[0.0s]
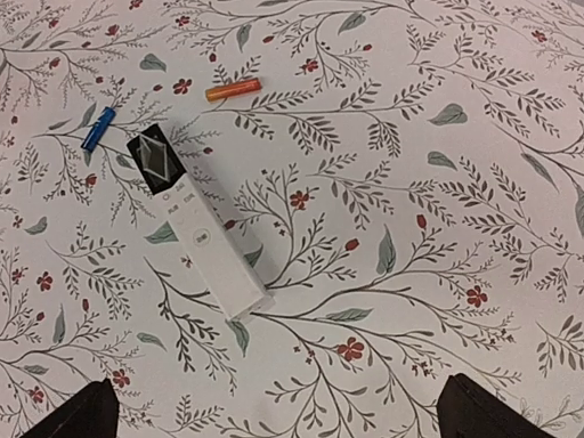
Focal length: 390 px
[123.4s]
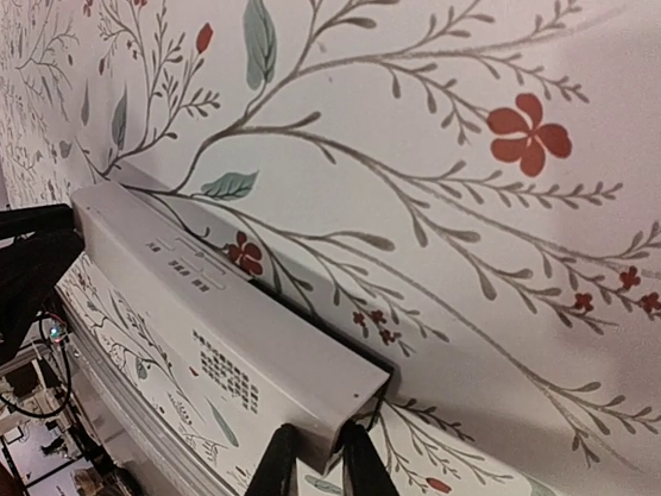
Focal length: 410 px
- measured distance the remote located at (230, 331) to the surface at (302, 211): 36 mm
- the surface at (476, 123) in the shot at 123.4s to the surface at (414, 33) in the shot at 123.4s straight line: 20 mm
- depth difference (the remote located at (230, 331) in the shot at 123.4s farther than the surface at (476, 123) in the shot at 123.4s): 33 mm
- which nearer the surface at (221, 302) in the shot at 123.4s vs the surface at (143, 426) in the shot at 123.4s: the surface at (221, 302) in the shot at 123.4s
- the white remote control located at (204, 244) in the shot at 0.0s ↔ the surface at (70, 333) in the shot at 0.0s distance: 138 mm
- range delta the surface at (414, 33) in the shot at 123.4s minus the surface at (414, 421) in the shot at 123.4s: -35 mm
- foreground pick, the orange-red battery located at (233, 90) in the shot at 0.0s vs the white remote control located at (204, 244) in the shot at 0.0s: the white remote control
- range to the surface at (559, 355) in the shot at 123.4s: 71 mm
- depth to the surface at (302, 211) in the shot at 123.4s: 101 mm
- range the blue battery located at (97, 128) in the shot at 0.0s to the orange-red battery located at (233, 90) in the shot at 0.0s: 121 mm
